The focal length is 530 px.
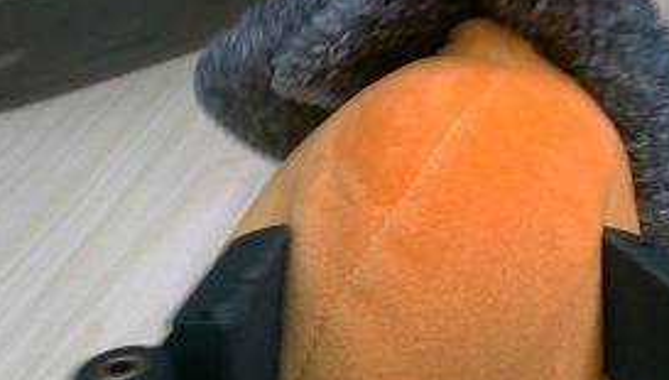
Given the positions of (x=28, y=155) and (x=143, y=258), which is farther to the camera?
(x=28, y=155)

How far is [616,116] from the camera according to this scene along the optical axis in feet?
0.395

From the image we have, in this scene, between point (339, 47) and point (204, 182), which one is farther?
point (204, 182)

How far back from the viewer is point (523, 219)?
81mm

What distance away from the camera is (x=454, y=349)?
7.5cm

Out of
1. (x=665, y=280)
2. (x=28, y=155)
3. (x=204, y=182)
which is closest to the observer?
(x=665, y=280)

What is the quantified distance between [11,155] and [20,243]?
0.062 meters

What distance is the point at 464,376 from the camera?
0.241 ft

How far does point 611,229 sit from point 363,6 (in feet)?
0.233

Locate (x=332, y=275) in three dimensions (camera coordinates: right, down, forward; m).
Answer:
(0.000, 0.013, 0.082)

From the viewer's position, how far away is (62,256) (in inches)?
9.62

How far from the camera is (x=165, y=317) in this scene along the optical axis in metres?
0.217

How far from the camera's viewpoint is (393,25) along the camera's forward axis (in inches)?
4.87

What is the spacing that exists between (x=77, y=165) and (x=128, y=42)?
0.077 metres

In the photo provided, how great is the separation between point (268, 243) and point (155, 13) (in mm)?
258

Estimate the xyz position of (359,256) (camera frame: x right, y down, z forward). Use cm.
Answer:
(0.4, 1.0, 8.1)

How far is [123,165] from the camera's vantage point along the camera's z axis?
10.91 inches

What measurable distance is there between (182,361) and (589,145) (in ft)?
0.239

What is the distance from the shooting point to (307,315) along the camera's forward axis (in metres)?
0.083

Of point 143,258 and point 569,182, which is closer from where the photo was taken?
point 569,182

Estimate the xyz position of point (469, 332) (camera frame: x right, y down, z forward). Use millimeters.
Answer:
(20, 21, 75)

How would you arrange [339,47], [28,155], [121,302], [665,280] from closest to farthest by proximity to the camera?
[665,280] → [339,47] → [121,302] → [28,155]

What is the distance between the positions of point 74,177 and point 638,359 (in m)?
0.267
